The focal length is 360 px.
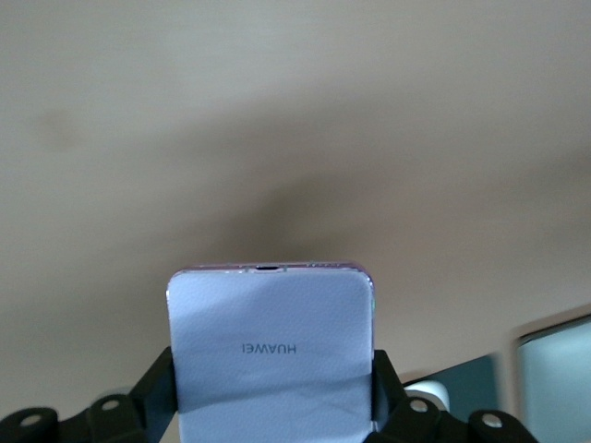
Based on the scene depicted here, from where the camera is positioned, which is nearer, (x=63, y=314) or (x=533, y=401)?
(x=63, y=314)

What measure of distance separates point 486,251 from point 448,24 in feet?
0.730

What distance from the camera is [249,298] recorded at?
0.408 feet

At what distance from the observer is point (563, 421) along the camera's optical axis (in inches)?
18.77

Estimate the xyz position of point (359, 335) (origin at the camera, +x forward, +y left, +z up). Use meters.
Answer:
(0.125, -0.021, -0.038)

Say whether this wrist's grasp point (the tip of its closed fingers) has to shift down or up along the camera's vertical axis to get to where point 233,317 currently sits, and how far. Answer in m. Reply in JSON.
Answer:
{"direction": "up", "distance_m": 0.030}

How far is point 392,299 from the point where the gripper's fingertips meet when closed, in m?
0.245

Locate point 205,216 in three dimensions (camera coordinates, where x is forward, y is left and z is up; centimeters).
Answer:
(32.3, 8.4, 0.8)

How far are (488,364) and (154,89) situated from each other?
0.466 meters

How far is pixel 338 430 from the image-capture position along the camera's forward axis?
0.129 m

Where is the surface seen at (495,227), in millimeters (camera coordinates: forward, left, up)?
(365, -202, -2)

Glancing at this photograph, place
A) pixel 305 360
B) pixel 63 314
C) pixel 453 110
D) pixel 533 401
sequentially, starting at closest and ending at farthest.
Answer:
pixel 305 360 < pixel 453 110 < pixel 63 314 < pixel 533 401

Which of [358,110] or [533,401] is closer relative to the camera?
[358,110]

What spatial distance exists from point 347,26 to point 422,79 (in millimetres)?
78

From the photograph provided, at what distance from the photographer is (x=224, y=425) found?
131 millimetres

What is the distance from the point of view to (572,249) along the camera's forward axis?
387mm

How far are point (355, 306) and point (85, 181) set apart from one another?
273mm

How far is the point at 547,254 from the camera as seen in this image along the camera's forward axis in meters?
0.386

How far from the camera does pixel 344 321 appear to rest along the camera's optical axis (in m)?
0.124

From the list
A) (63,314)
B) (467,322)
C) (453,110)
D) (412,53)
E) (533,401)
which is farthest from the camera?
(533,401)

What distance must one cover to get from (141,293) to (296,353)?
0.264 metres

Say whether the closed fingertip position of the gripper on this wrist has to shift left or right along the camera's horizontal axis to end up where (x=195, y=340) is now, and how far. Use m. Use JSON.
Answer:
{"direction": "left", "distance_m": 0.027}

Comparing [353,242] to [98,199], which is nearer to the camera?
[98,199]

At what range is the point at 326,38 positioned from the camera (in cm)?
28.2

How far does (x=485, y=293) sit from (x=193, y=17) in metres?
0.390

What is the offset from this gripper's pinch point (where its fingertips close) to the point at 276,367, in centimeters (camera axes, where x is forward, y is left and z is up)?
(-3.8, -0.3, 1.2)

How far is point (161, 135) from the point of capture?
11.54 inches
